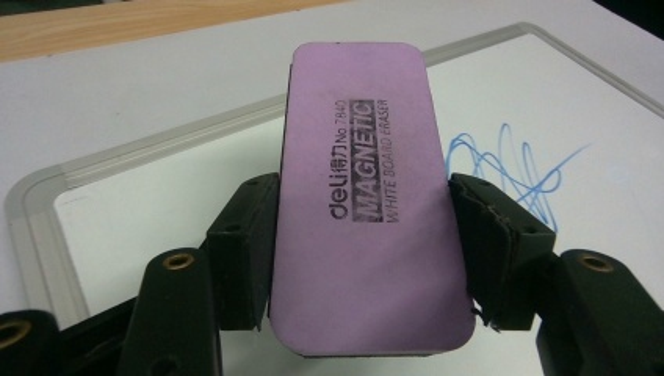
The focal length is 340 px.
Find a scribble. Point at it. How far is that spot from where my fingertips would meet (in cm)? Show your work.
Where the fingertips would meet: at (361, 210), depth ≈ 11.4 cm
Scribble: at (528, 184), depth ≈ 21.8 cm
Ahead = object depth − fingertip depth = 21.8 − 11.4 = 10.4 cm
Right of the fingertips ≈ 11.7 cm
Down from the fingertips ≈ -1.0 cm
Distance = √(ahead² + right² + down²) = √(10.4² + 11.7² + (-1.0)²) = 15.7 cm
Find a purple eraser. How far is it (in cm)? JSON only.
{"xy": [371, 300], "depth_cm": 7.8}
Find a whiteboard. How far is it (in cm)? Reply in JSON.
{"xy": [552, 130], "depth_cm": 25.6}
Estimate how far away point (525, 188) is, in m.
0.216
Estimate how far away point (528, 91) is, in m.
0.282
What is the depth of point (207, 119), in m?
0.205
